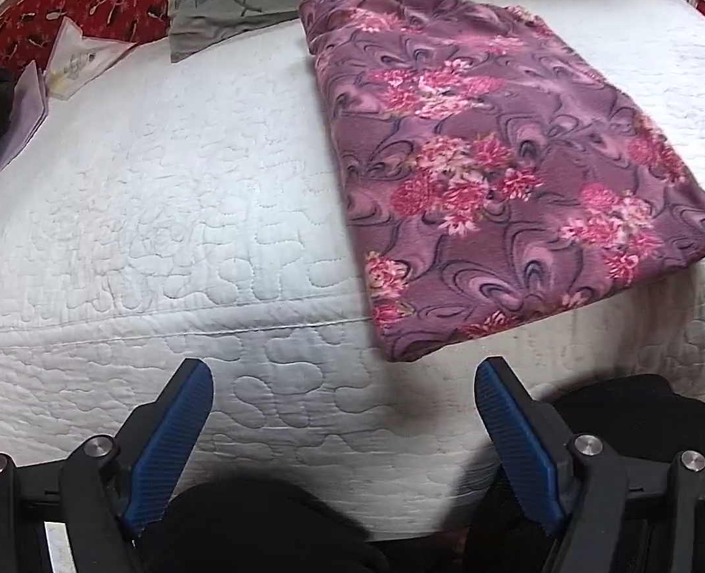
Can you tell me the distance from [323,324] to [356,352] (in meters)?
0.02

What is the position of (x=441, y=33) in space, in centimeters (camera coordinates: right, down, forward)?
(7.0, -19.1, 25.9)

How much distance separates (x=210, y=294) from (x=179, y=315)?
0.02 m

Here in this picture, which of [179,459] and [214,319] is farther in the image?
[214,319]

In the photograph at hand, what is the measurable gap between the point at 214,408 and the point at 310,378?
6.0 centimetres

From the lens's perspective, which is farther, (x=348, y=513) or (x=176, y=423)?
(x=348, y=513)

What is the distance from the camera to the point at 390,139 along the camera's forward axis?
20.1 centimetres

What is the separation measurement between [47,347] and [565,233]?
1.108 feet

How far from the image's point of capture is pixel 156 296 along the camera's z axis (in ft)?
0.75

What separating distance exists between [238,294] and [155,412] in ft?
0.47

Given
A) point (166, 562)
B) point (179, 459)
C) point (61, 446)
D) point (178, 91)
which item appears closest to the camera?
point (179, 459)

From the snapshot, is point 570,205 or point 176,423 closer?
point 176,423

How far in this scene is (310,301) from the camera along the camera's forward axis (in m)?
0.21

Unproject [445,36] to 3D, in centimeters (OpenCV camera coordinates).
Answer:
(7.1, -18.6, 25.6)

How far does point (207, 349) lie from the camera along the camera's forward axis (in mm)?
215

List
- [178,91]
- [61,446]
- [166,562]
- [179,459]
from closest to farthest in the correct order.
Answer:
[179,459] < [166,562] < [61,446] < [178,91]

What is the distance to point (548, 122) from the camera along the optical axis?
0.19 m

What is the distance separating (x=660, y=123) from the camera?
0.765 ft

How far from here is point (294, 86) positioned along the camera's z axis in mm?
311

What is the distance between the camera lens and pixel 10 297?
0.25 m

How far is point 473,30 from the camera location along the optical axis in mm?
261

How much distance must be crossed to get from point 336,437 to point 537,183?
0.17 metres

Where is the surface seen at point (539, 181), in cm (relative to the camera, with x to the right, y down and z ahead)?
(9.5, -5.1, 18.4)
